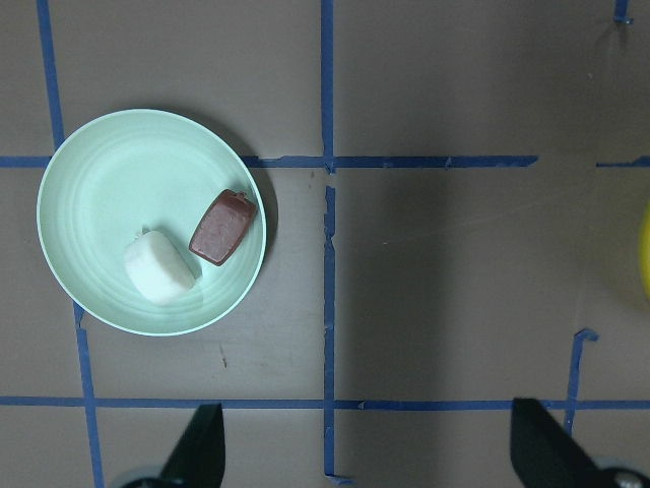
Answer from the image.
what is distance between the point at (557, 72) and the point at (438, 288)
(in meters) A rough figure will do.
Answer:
0.21 meters
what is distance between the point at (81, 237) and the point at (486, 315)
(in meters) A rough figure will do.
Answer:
0.39 meters
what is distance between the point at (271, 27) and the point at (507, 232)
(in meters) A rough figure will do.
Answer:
0.28 meters
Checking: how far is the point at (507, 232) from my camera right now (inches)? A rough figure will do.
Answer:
17 inches
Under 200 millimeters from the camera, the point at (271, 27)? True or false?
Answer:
False
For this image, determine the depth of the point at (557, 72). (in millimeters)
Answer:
402 millimeters
